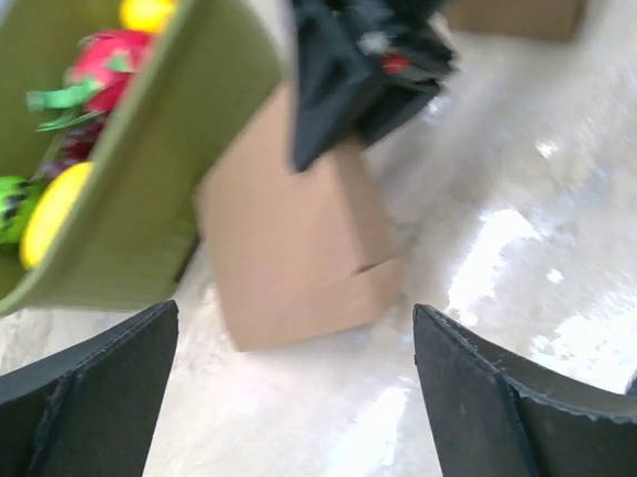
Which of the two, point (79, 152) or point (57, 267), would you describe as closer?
point (57, 267)

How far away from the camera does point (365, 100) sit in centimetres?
22.6

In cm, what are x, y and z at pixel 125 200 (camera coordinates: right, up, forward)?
(-15.9, 3.1, 35.2)

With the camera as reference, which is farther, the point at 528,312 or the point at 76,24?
the point at 76,24

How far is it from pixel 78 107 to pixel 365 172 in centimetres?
40.9

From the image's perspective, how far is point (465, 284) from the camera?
341 millimetres

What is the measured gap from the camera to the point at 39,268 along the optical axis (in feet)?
1.023

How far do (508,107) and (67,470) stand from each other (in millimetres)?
383

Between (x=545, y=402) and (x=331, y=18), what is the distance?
0.664 ft

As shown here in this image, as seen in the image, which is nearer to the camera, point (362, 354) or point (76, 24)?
point (362, 354)

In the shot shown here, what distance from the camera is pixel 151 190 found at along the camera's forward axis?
0.371 metres

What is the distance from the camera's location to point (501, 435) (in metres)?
0.079

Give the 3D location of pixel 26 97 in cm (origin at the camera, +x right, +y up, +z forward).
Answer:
(-33.5, 16.3, 48.8)

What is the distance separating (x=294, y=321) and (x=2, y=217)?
0.348 m

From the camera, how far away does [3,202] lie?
44.0cm

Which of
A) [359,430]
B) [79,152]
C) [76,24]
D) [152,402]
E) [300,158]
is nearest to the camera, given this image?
[152,402]

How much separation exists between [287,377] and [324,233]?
185 mm

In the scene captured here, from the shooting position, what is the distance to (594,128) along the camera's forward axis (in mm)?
328

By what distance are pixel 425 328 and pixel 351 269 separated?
11.4 centimetres

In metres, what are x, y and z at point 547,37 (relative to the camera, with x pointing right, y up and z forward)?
(0.193, 0.169, 0.359)

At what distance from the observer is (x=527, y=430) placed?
2.75 inches

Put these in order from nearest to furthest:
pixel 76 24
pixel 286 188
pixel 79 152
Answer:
pixel 286 188, pixel 79 152, pixel 76 24

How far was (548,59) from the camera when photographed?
356mm
